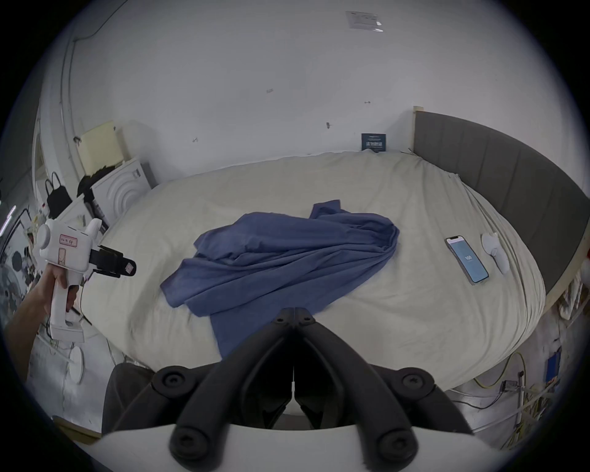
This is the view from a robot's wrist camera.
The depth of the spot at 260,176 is 0.776m.
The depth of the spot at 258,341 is 0.072m.
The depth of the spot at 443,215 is 0.392m.
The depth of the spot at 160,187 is 1.044m.
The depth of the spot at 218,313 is 0.292m.
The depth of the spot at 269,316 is 0.270m.
